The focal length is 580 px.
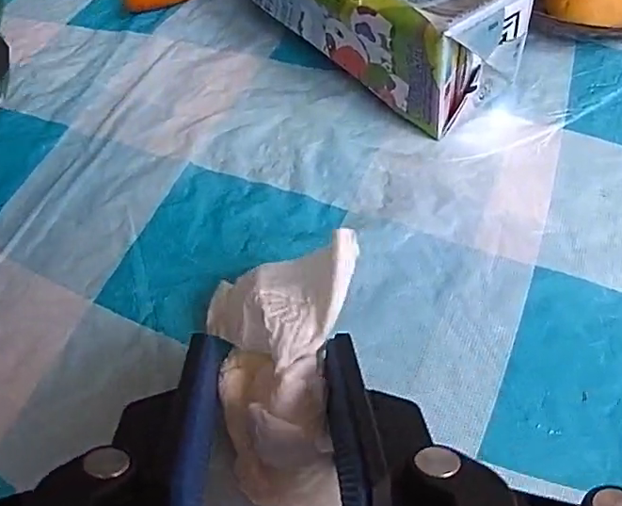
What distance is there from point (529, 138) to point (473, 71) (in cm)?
3.1

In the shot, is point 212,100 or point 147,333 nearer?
point 147,333

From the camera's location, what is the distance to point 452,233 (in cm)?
16.1

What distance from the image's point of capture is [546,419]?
0.420 ft

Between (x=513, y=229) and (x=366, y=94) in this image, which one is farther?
(x=366, y=94)

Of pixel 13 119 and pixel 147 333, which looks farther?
pixel 13 119

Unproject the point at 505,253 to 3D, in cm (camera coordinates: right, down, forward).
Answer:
(5.4, 0.1, 15.6)

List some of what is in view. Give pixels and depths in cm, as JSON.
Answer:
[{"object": "crumpled white tissue", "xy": [287, 324], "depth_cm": 12.5}, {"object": "milk carton", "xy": [366, 5], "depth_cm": 16.2}]

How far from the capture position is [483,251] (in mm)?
157

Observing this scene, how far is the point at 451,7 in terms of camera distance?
15.3 centimetres

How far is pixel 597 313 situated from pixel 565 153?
58 mm

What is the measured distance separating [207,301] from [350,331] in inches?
1.57

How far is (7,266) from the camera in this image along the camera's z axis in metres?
0.17

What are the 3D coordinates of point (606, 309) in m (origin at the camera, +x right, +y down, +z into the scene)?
(0.080, 0.016, 0.141)

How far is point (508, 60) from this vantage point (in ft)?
0.58

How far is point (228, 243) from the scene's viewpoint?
16.6 centimetres

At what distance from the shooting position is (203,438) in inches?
3.63

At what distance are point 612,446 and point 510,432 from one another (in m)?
0.03
